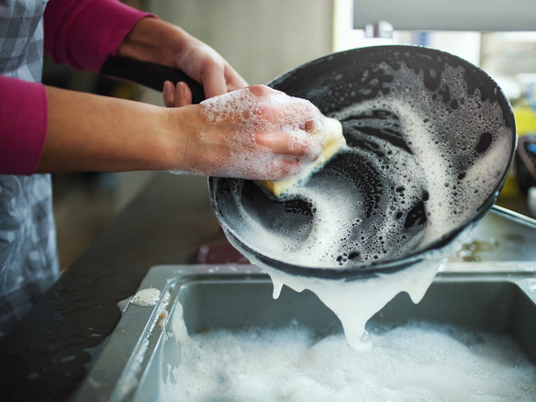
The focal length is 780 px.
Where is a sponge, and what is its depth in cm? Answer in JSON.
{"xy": [314, 166], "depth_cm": 72.4}
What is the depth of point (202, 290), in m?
0.806
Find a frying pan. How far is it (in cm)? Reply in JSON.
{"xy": [382, 166], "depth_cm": 75.1}
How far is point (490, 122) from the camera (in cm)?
65.7
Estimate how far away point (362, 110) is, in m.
0.772
